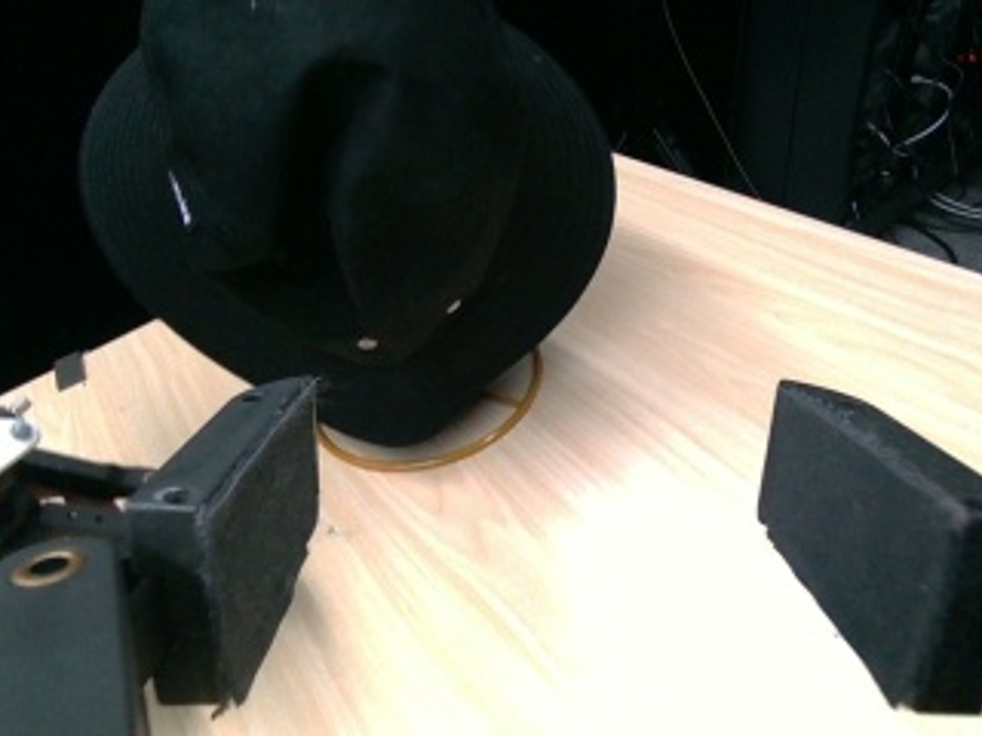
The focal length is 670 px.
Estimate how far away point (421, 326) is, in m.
0.294
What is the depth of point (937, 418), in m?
0.339
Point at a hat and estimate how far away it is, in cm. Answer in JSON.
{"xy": [348, 170], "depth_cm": 23.7}
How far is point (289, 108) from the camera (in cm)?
22.7
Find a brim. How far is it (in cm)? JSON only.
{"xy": [388, 406], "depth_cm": 36.0}
